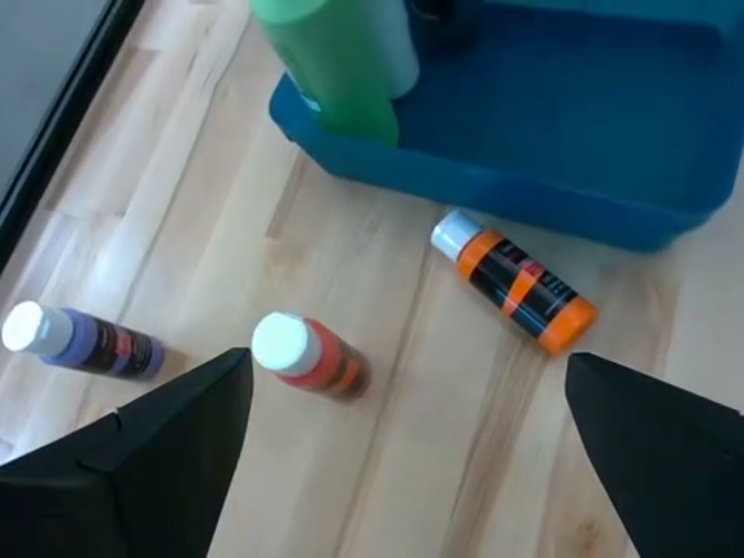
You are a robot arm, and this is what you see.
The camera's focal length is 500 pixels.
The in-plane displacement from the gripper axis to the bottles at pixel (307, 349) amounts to 3.6 cm to the left and 4.8 cm down.
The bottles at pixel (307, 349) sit 11.8 cm from the gripper's fingertips.
